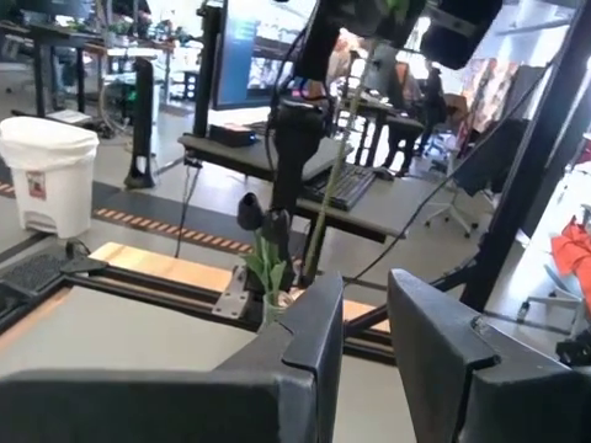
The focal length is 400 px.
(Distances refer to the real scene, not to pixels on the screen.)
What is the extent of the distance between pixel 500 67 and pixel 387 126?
222.3 centimetres

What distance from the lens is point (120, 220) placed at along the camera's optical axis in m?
2.770

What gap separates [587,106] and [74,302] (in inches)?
155.27

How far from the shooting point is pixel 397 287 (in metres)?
0.096

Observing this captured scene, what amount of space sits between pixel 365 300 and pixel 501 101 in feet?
11.893

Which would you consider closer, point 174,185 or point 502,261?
point 502,261

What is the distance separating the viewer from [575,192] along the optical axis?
352.6 cm

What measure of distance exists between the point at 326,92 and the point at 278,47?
34.34 inches

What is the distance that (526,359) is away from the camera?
58 mm

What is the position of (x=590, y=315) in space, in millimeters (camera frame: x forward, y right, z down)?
(2204, 1748, 560)

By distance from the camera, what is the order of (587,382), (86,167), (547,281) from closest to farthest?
(587,382) → (86,167) → (547,281)

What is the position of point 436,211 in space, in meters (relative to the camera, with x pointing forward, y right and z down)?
(3.716, 1.349, -0.099)

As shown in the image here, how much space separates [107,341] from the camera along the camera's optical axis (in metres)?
0.659

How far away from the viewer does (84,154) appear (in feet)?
7.528

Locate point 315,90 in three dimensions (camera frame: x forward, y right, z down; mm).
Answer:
(599, 31, -196)

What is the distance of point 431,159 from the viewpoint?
4.027 metres

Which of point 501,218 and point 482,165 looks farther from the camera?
point 482,165

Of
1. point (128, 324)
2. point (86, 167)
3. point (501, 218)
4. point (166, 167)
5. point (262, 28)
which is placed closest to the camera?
point (501, 218)

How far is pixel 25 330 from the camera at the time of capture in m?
0.651

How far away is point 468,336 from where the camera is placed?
0.066 meters

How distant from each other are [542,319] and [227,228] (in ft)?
7.417

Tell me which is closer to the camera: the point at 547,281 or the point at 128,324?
the point at 128,324

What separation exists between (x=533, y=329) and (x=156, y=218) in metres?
2.625
